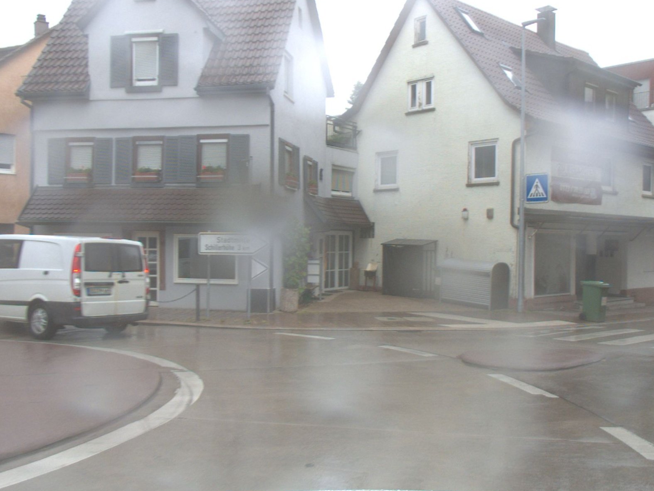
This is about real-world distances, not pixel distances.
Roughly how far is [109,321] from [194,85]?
7907mm

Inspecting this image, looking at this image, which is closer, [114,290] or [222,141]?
[114,290]

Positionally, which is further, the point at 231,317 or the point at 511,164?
the point at 511,164

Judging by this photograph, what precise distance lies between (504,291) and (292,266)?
6389 millimetres

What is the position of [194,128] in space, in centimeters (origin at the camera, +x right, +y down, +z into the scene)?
(-355, -298, 1805)

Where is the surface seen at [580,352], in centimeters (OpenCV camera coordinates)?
(416, 167, 1095)

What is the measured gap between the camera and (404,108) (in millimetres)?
23864

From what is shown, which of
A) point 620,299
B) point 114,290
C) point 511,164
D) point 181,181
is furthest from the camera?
point 620,299

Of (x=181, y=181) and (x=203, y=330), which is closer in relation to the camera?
(x=181, y=181)

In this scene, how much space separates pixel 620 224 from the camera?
24180mm

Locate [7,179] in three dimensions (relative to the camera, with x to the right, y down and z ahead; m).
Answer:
(-11.84, -2.32, 25.07)

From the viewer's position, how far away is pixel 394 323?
1582 centimetres

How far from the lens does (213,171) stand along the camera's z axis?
58.3ft

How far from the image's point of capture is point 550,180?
19006 mm

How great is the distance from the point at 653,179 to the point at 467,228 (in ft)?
31.9

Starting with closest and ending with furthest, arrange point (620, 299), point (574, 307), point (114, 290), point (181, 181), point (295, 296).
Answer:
point (114, 290), point (181, 181), point (295, 296), point (574, 307), point (620, 299)

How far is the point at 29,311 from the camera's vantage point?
1254cm

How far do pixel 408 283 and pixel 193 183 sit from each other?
26.9 ft

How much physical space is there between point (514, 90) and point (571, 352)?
12.2 meters

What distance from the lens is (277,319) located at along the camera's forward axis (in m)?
16.0

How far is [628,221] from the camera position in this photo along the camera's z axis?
21.8 meters

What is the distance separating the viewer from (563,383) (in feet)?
27.6

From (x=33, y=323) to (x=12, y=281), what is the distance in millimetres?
989
